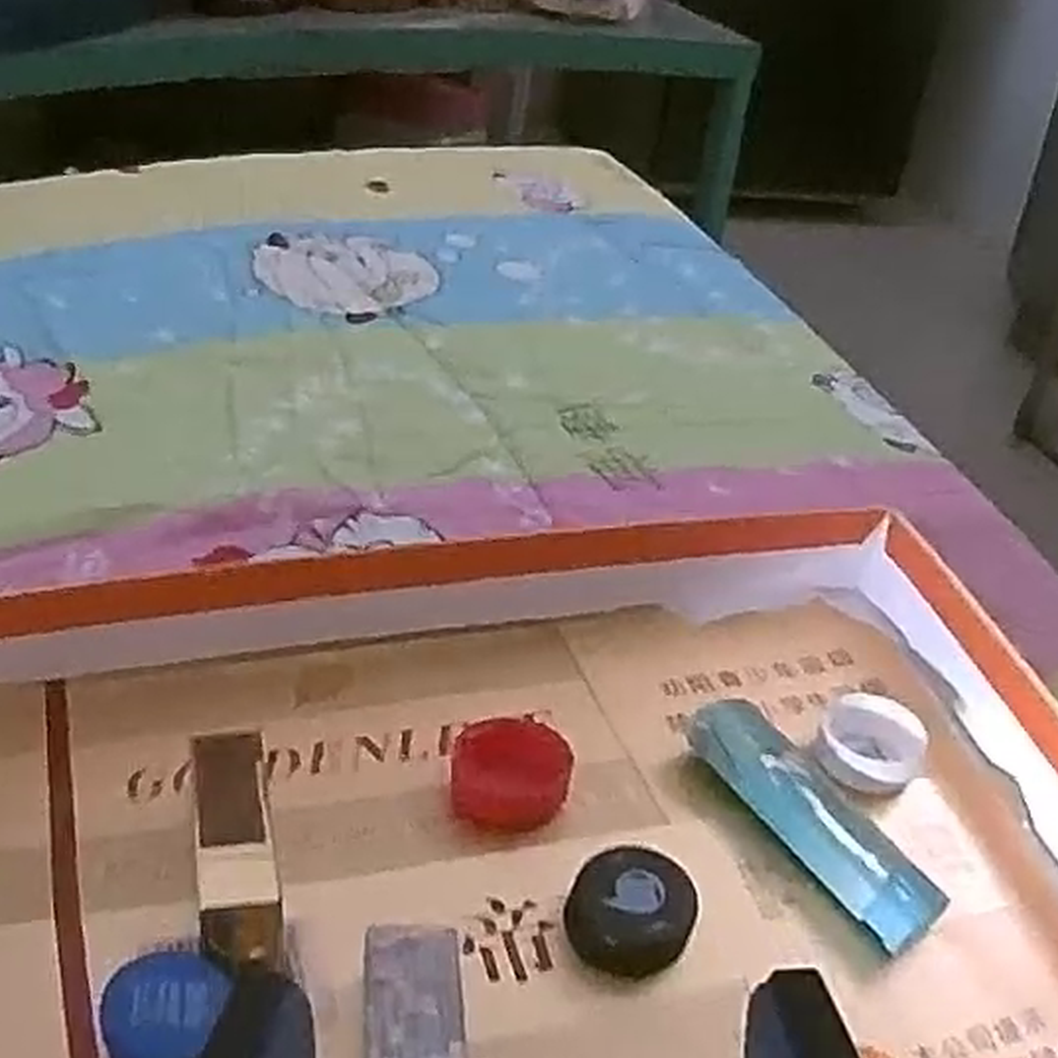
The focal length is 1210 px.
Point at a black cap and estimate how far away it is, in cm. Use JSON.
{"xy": [631, 911], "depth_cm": 26.8}
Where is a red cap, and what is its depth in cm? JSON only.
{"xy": [509, 777], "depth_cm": 29.6}
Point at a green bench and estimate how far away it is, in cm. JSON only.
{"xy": [316, 52], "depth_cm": 89.6}
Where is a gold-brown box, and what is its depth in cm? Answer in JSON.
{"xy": [231, 852], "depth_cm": 25.5}
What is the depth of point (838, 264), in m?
2.018
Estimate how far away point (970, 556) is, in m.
0.426
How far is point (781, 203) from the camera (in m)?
2.211
